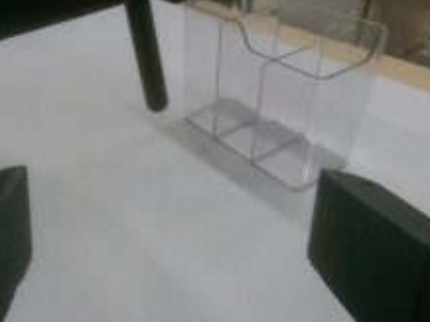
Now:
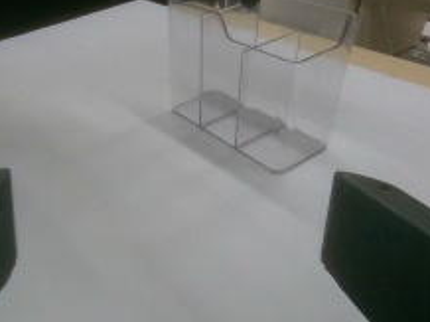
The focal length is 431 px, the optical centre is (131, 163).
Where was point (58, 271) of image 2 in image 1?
[66, 293]
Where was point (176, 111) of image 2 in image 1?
[189, 120]
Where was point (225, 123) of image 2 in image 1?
[241, 134]
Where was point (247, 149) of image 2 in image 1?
[264, 163]
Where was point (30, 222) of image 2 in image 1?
[37, 238]
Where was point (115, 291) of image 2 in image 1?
[127, 317]
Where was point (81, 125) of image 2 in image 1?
[90, 132]
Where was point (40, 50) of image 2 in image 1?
[47, 49]
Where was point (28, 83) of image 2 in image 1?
[35, 86]
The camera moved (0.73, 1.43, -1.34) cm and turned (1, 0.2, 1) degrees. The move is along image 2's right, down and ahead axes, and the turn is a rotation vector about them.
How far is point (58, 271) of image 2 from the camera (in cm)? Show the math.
In image 1: (66, 293)
Lens distortion: small
Without the rotation = (66, 293) rotated by (-1, -0.2, -1) degrees = (66, 302)
Parallax in y = 302 - 271 = 31 px
Pixels from centre = 302 - 163 = 139 px
Depth = (focal length * move down - pixels from centre * move ahead) / parallax = (431 * 1.43 - 139 * (-1.34)) / 31 = (616.33 - (-186.26)) / 31 = 802.59 / 31 = 25.9 cm
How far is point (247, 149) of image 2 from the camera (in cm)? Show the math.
In image 1: (264, 163)
Lens distortion: small
Without the rotation = (264, 163) rotated by (-1, -0.2, -1) degrees = (262, 168)
Parallax in y = 168 - 149 = 19 px
Pixels from centre = 168 - 163 = 5 px
Depth = (focal length * move down - pixels from centre * move ahead) / parallax = (431 * 1.43 - 5 * (-1.34)) / 19 = (616.33 - (-6.7)) / 19 = 623.03 / 19 = 32.8 cm
